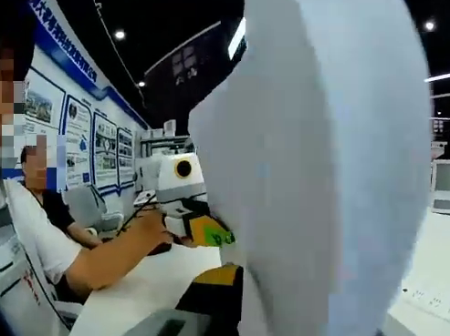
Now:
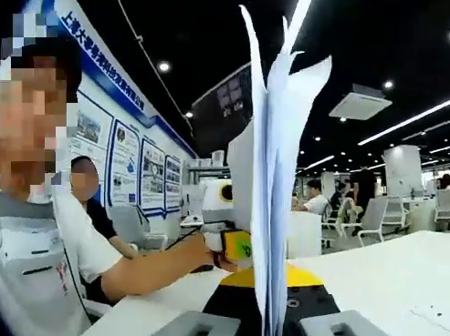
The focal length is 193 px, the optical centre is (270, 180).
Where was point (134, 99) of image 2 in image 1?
[87, 71]
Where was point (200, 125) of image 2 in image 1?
[152, 93]
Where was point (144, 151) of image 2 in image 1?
[96, 126]
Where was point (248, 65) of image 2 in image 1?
[206, 31]
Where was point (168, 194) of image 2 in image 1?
[121, 169]
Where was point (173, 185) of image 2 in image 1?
[126, 159]
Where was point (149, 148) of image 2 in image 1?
[101, 122]
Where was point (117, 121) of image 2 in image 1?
[69, 96]
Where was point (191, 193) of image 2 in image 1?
[144, 166]
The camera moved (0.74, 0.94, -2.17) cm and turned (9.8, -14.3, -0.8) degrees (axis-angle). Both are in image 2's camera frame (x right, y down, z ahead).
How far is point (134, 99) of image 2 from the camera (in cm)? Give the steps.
In image 1: (87, 71)
Lens distortion: too large to triangulate
Estimated depth: about 199.2 cm
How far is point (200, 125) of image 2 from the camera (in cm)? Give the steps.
In image 1: (152, 93)
Lens distortion: too large to triangulate
Estimated depth: about 106.4 cm
